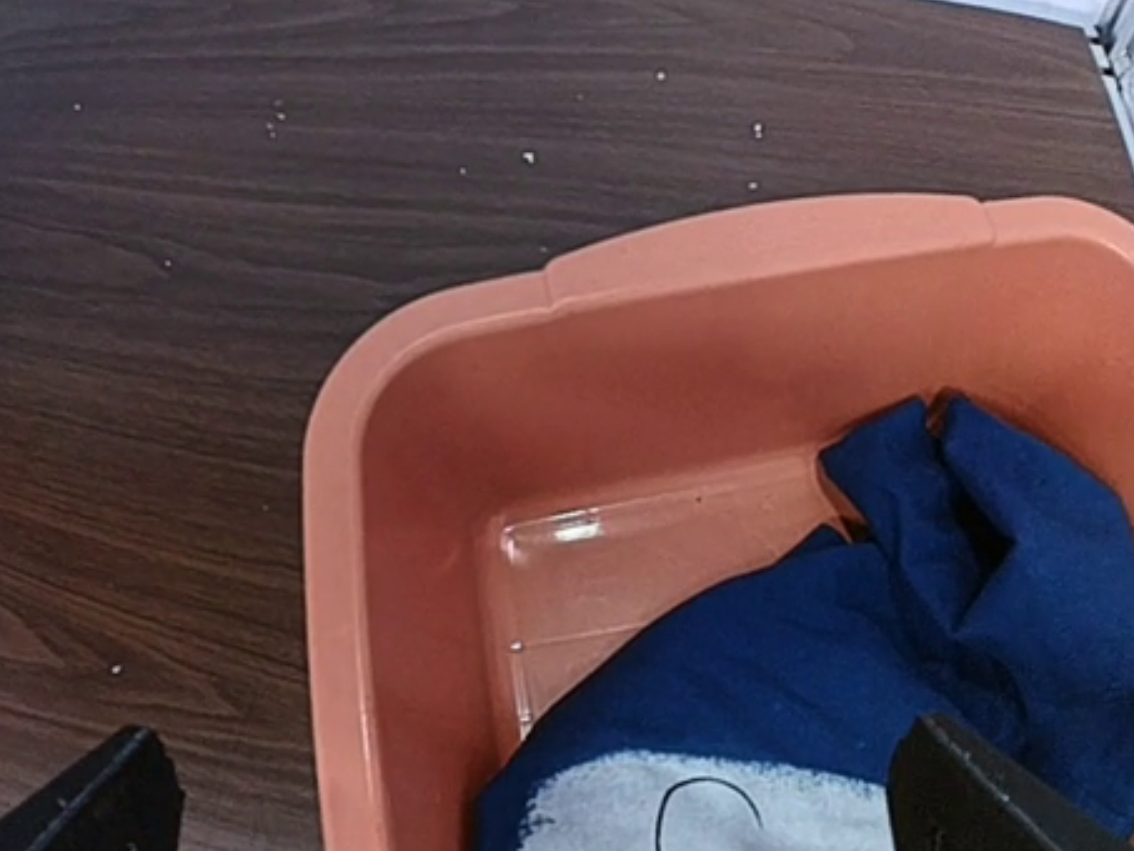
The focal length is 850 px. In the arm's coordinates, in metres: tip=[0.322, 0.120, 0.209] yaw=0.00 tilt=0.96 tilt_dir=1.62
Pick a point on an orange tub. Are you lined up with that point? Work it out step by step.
Orange tub: pixel (399, 564)
Going straight down, the gripper lands at: (577, 788)
Error right in the image ≈ -0.046 m
Error up in the image ≈ 0.062 m
Image right, in the arm's axes = (cos(yaw), sin(yaw)) = (cos(0.00), sin(0.00)) = (1.000, 0.000)
Image up, in the arm's axes = (-sin(yaw), cos(yaw)) = (0.000, 1.000)
Move = error right · image right + error up · image up = -0.046 · (1.000, 0.000) + 0.062 · (0.000, 1.000) = (-0.046, 0.062) m
Goal = tip + move = (0.322, 0.120) + (-0.046, 0.062) = (0.276, 0.182) m
Length of the move = √((-0.046)² + 0.062²) = 0.077 m
Lined up (within 0.02 m)? 0.077 ≥ 0.02, so no
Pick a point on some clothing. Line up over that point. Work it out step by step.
Clothing: pixel (887, 649)
Going straight down, the gripper lands at: (577, 788)
Error right in the image ≈ 0.100 m
Error up in the image ≈ 0.036 m
Image right, in the arm's axes = (cos(yaw), sin(yaw)) = (cos(0.00), sin(0.00)) = (1.000, 0.000)
Image up, in the arm's axes = (-sin(yaw), cos(yaw)) = (0.000, 1.000)
Move = error right · image right + error up · image up = 0.100 · (1.000, 0.000) + 0.036 · (0.000, 1.000) = (0.100, 0.036) m
Goal = tip + move = (0.322, 0.120) + (0.100, 0.036) = (0.422, 0.156) m
Length of the move = √(0.100² + 0.036²) = 0.106 m
Lined up before moving (within 0.02 m)? 0.106 ≥ 0.02, so no
